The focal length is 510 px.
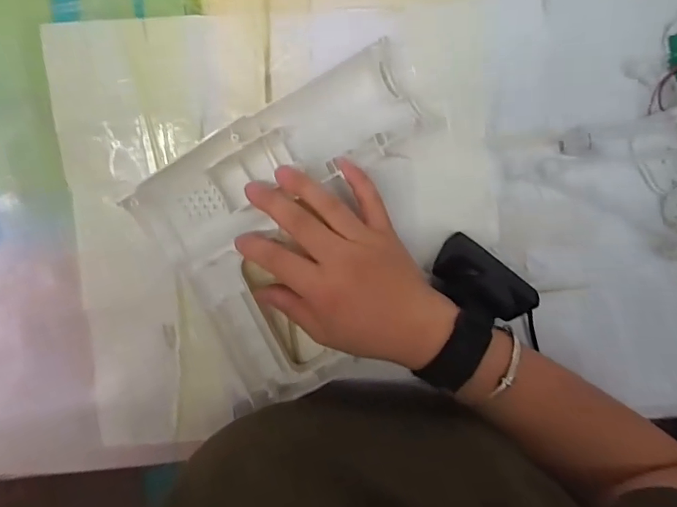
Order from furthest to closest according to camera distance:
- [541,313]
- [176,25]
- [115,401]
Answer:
1. [541,313]
2. [115,401]
3. [176,25]

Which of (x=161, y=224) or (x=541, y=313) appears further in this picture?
(x=541, y=313)

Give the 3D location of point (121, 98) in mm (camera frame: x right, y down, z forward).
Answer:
(-146, -104, 340)

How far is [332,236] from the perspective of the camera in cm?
30.7

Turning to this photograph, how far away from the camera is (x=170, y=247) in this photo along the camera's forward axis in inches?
14.09

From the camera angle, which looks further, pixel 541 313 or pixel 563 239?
pixel 541 313

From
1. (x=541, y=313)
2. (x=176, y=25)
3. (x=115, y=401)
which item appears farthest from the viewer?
(x=541, y=313)

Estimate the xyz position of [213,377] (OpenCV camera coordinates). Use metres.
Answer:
(-0.093, 0.092, 0.374)

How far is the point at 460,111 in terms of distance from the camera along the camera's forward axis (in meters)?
0.347

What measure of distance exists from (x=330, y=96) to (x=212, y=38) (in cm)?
8.8

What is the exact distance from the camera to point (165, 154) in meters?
0.349

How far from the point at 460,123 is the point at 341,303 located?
0.154 m

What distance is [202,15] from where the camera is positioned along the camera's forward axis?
334mm

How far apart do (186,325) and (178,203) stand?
8.8 centimetres

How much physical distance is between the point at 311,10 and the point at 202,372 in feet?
0.874

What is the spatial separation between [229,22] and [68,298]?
0.225 metres

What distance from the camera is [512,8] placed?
0.329 m

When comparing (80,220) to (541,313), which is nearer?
(80,220)

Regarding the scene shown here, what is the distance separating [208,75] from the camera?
1.115 feet

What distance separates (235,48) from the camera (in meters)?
0.338

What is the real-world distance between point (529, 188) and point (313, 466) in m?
0.235

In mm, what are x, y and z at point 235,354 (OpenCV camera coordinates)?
(-73, 71, 355)

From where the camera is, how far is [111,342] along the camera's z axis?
369 millimetres
